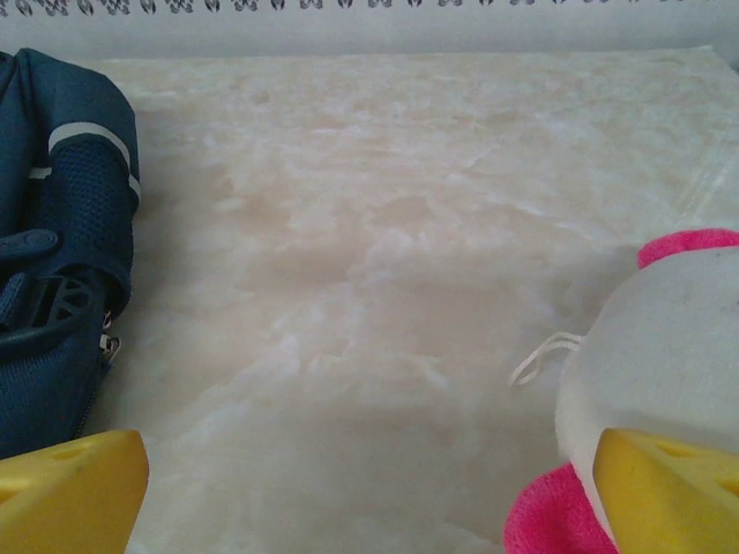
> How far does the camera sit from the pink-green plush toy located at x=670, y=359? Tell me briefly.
Roughly 10.3 cm from the viewpoint.
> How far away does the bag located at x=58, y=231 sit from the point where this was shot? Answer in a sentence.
That's 18.9 cm.
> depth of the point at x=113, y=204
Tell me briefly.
20.3 cm from the camera.
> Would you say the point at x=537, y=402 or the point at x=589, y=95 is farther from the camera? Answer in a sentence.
The point at x=589, y=95 is more distant.
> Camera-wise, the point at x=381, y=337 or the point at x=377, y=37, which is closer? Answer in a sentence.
I'd say the point at x=381, y=337.
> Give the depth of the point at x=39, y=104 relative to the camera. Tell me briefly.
Around 23.8 cm.
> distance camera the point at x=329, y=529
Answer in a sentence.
It's about 15.2 cm away.
